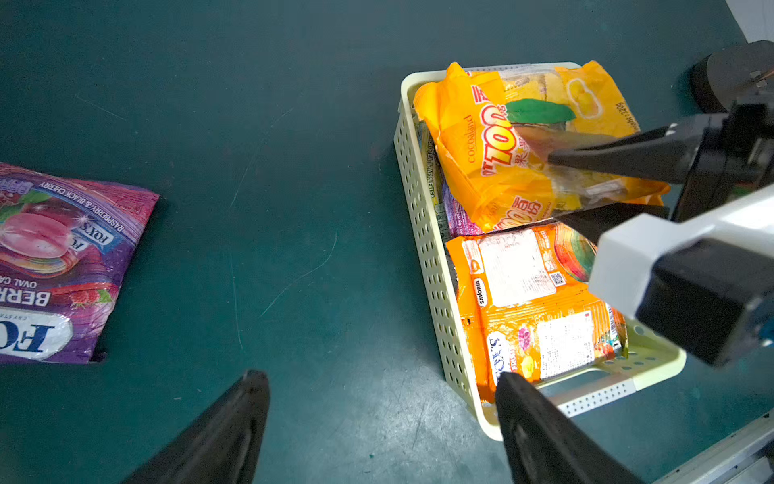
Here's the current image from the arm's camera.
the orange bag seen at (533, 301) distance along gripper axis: 127mm
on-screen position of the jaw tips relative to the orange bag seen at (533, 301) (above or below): below
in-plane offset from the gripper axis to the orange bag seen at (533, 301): right: 134mm; down: 70mm
